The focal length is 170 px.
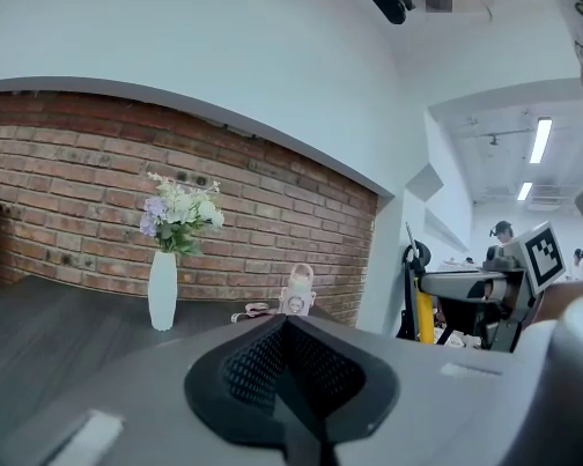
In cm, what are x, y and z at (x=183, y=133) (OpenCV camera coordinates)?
(-37.9, -35.3, 50.9)

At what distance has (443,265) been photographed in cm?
175.8

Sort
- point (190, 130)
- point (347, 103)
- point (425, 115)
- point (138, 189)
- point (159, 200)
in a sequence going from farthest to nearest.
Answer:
1. point (425, 115)
2. point (347, 103)
3. point (190, 130)
4. point (138, 189)
5. point (159, 200)

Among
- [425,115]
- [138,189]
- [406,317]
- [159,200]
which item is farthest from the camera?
[425,115]

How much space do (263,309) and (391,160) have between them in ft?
3.54

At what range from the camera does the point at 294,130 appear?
1.940 feet

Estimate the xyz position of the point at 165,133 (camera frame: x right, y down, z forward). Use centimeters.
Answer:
(-43.1, -34.6, 47.7)

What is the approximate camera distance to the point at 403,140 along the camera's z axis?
1.01 meters

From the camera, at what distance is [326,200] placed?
874mm

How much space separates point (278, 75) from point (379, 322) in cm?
139.7

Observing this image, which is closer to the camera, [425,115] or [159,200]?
[159,200]

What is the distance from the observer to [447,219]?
5.858 ft

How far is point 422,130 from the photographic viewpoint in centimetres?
92.1

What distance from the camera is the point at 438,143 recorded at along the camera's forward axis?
105.2 centimetres

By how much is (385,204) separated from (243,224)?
930 mm

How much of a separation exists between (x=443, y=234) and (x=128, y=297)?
3177 millimetres

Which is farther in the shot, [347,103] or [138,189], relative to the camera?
[347,103]

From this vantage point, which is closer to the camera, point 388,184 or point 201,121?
point 201,121

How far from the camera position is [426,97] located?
3.032ft

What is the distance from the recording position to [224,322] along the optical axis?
1.603 feet

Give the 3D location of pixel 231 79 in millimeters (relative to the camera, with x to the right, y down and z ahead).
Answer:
(-194, -511, 451)

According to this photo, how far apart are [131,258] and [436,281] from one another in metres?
0.76

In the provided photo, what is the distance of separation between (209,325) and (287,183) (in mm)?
614
